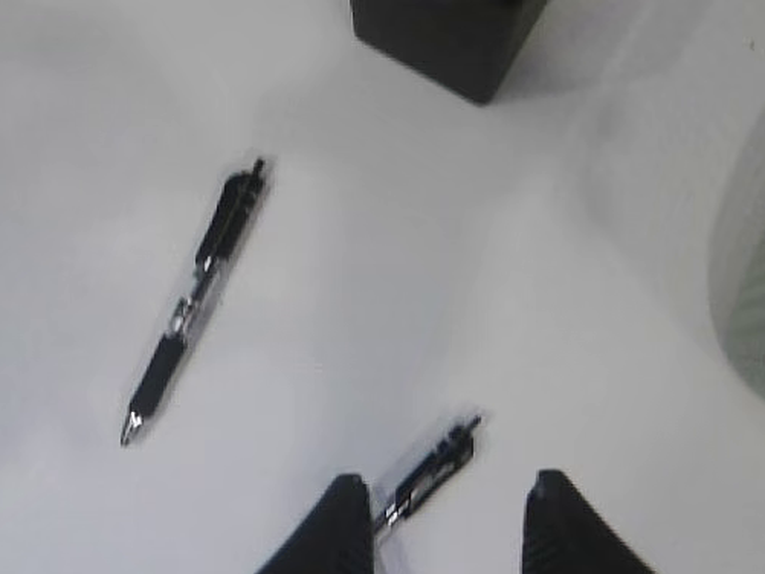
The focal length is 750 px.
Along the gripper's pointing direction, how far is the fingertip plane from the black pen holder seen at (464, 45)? 22.5 centimetres
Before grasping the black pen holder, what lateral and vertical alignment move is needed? right by 1.3 centimetres / up by 5.5 centimetres
